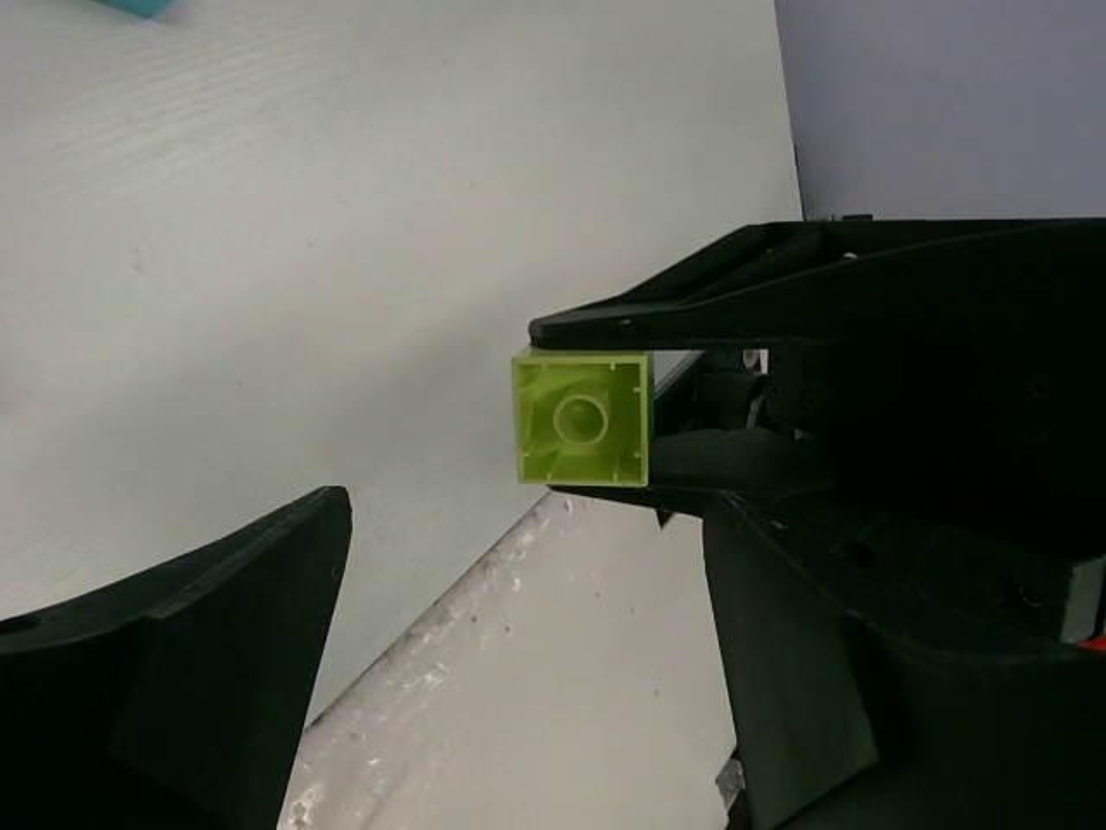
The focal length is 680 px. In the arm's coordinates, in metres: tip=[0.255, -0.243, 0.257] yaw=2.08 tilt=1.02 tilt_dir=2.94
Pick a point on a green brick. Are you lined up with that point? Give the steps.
Green brick: at (581, 402)
Where the gripper would land, going straight down: (163, 399)
Offset right in the image ≈ 0.022 m
Offset up in the image ≈ 0.020 m
Image right, in the arm's axes = (cos(yaw), sin(yaw)) = (cos(2.08), sin(2.08)) = (-0.487, 0.873)
Image up, in the arm's axes = (-sin(yaw), cos(yaw)) = (-0.873, -0.487)
Move = offset right · image right + offset up · image up = 0.022 · (-0.487, 0.873) + 0.020 · (-0.873, -0.487) = (-0.028, 0.009) m
Target = tip + move = (0.255, -0.243) + (-0.028, 0.009) = (0.227, -0.234) m
Length of the move = √((-0.028)² + 0.009²) = 0.029 m
Lined up (within 0.02 m)? 0.029 ≥ 0.02, so no
